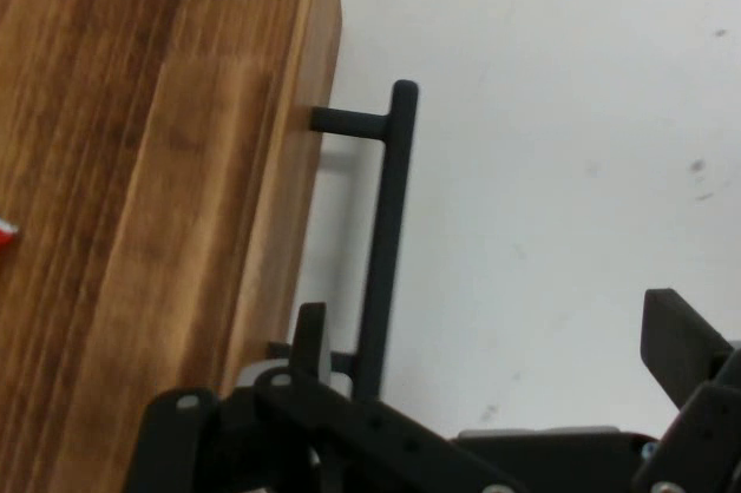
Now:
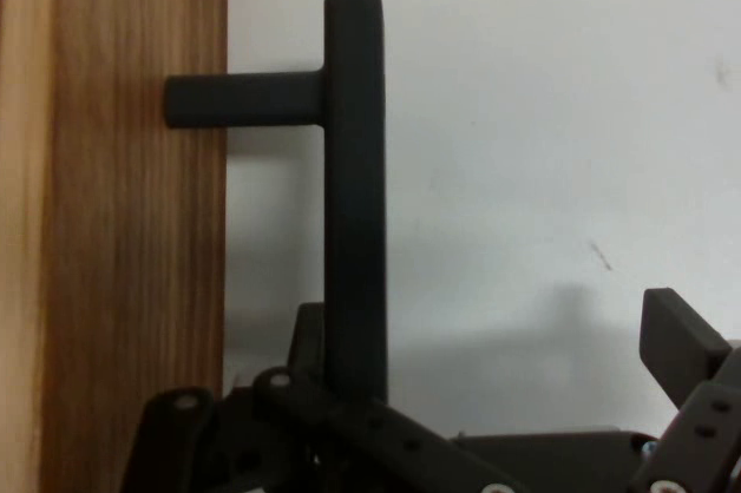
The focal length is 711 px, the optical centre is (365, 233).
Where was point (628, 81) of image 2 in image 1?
[543, 164]
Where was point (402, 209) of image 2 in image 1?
[416, 208]
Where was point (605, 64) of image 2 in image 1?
[533, 153]
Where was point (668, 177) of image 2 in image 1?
[558, 214]
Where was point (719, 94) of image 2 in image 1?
[589, 178]
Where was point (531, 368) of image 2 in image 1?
[473, 300]
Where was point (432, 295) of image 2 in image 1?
[425, 254]
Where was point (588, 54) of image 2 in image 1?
[525, 147]
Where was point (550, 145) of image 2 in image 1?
[499, 188]
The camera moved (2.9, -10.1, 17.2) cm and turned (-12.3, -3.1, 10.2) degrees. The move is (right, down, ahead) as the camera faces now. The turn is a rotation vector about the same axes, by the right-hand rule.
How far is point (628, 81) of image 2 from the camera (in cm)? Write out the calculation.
In image 1: (543, 164)
Lens distortion: small
With the camera's turn undone = (543, 164) rotated by (12.3, 3.1, -10.2) degrees = (564, -34)
Parallax in y = -34 − 81 = -115 px
Pixels from centre = -34 − 233 = -267 px
Depth = (focal length × move down − pixels from centre × move ahead) / parallax = (711 × (-10.1) − (-267) × 17.2) / (-115) = (-7181.1 − (-4592.4)) / (-115) = -2588.7 / (-115) = 22.5 cm
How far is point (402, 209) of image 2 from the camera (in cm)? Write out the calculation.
In image 1: (416, 208)
Lens distortion: small
With the camera's turn undone = (416, 208) rotated by (12.3, 3.1, -10.2) degrees = (438, 39)
Parallax in y = 39 − 209 = -170 px
Pixels from centre = 39 − 233 = -194 px
Depth = (focal length × move down − pixels from centre × move ahead) / parallax = (711 × (-10.1) − (-194) × 17.2) / (-170) = (-7181.1 − (-3336.8)) / (-170) = -3844.3 / (-170) = 22.6 cm
